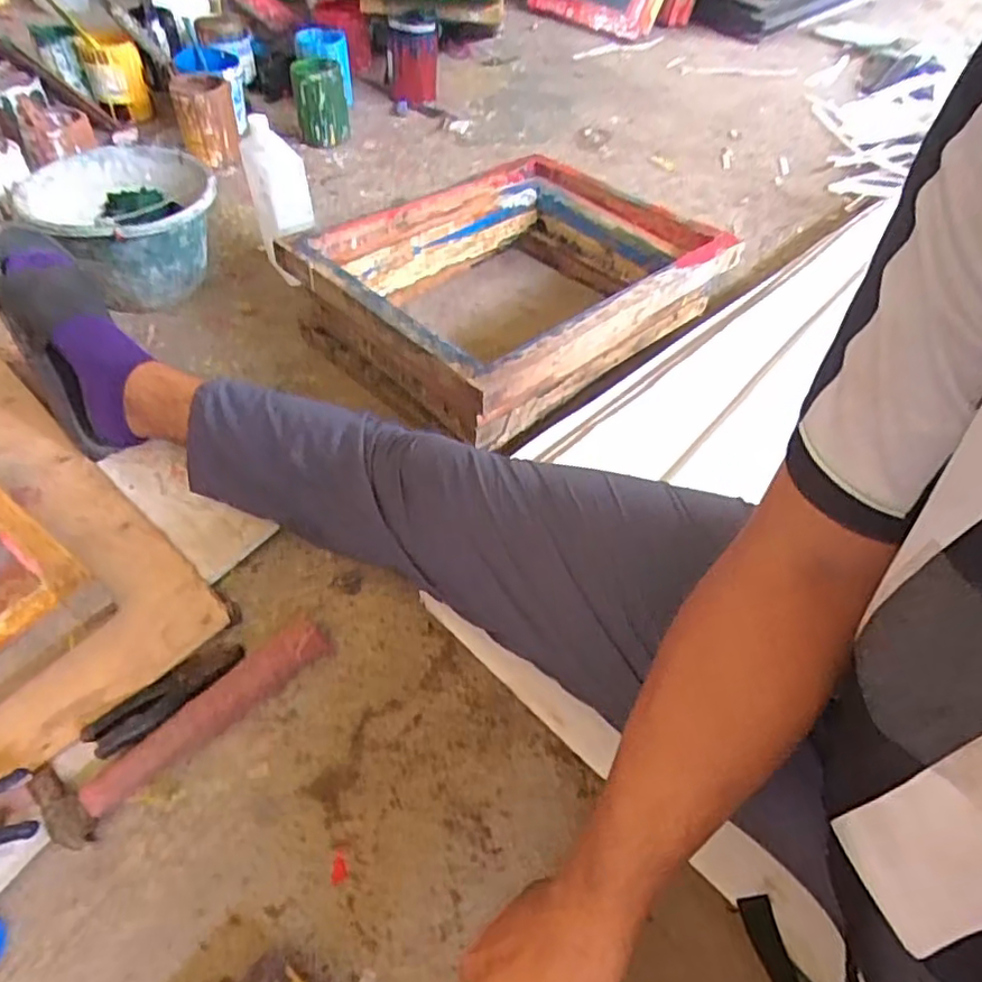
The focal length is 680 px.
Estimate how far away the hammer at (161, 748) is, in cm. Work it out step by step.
Opposite edges: (42, 820), (331, 650)
Real size across the line of sight ~ 30.8 cm
Apparent size = sqrt((331 - 42)**2 + (820 - 650)**2) = 335 px
Depth = focal length * real size / apparent size = 680 * 30.8 / 335 = 62.5 cm
